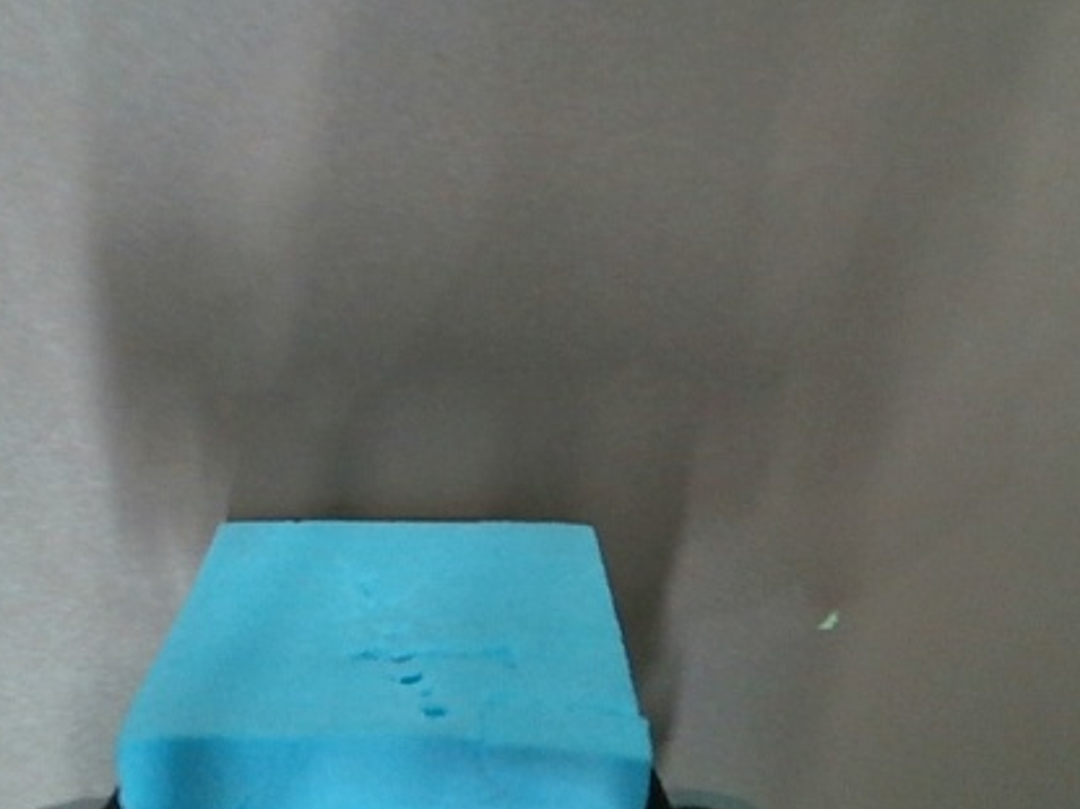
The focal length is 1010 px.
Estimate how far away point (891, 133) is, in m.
0.17
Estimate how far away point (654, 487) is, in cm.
17.7
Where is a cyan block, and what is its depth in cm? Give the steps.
Position in the image: (386, 755)
Endpoints: (118, 753), (649, 753)
Size in pixels = 649 - 118 = 531 px
Physical size: about 6.0 cm
Depth = focal length * physical size / size in pixels = 1010 * 6.0 / 531 = 11.4 cm
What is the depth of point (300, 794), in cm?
11.3
